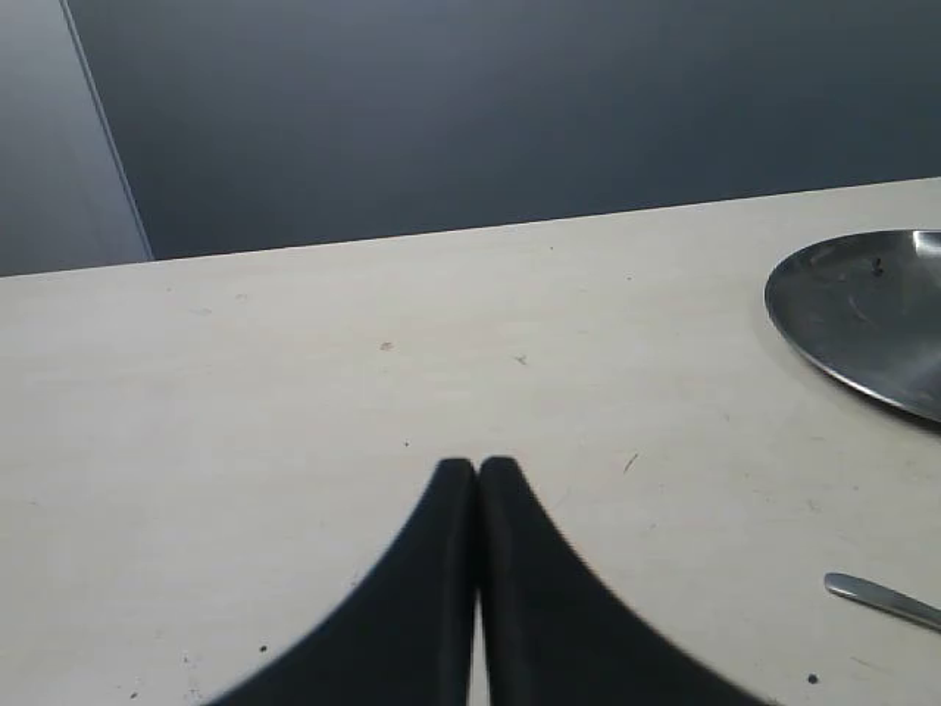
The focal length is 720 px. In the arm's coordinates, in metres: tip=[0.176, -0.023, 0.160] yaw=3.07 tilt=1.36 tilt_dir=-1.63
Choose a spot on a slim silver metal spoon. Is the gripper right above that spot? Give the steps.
Slim silver metal spoon: at (863, 592)
Going straight down, the gripper lands: below the picture
Gap right in the picture ~ 0.161 m
Gap up in the picture ~ 0.118 m
Picture right, in the arm's axes = (cos(yaw), sin(yaw)) = (cos(3.07), sin(3.07)) = (-0.997, 0.072)
Picture up, in the arm's axes = (-sin(yaw), cos(yaw)) = (-0.072, -0.997)
Move = gap right * picture right + gap up * picture up = 0.161 * (-0.997, 0.072) + 0.118 * (-0.072, -0.997) = (-0.169, -0.106) m
New position = tip + move = (0.176, -0.023) + (-0.169, -0.106) = (0.007, -0.129) m
Distance to move = sqrt((-0.169)**2 + (-0.106)**2) = 0.199 m
Lined up (within 0.02 m)? 0.199 >= 0.02, so no
